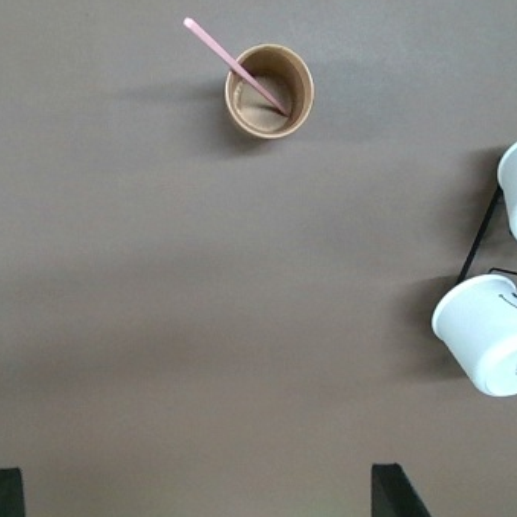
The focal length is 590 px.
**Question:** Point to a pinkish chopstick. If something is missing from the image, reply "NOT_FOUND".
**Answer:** (235, 66)

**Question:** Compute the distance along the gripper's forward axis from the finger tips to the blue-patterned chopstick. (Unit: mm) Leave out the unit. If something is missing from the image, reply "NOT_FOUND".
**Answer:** NOT_FOUND

